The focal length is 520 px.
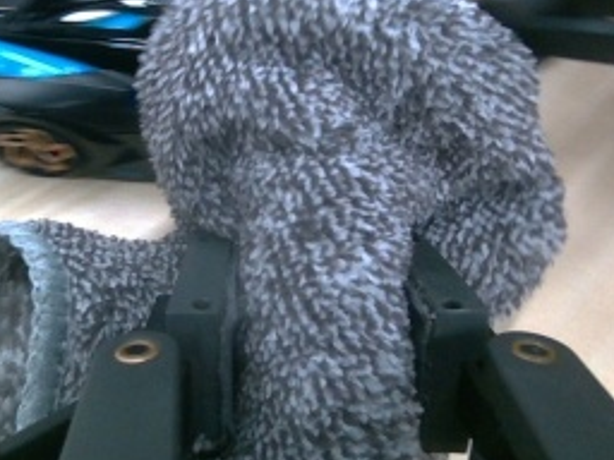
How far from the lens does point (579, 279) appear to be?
0.467 feet

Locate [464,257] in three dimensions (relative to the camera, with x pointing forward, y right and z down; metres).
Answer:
(0.085, 0.025, 0.004)

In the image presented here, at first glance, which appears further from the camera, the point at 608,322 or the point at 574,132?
the point at 574,132

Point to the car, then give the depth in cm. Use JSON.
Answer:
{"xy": [22, 80], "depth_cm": 10.4}

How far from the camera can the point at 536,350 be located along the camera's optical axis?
0.234ft

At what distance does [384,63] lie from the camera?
0.248 feet

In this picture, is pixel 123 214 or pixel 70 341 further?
pixel 123 214

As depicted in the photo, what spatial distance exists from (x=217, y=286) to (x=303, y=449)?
2.4cm

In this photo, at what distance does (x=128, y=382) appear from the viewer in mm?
59

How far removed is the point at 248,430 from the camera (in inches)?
2.67

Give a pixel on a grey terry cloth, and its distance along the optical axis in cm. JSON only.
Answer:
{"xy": [334, 164], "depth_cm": 7.5}

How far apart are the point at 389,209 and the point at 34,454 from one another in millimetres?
56

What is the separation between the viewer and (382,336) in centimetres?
6.7

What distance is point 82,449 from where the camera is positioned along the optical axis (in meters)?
0.050

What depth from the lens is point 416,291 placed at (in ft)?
0.244

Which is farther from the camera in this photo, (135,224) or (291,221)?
(135,224)

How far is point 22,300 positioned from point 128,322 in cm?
2.0

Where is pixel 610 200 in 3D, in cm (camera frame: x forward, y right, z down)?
(15.7, 8.6, -0.8)

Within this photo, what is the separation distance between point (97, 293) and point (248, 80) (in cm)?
4.0
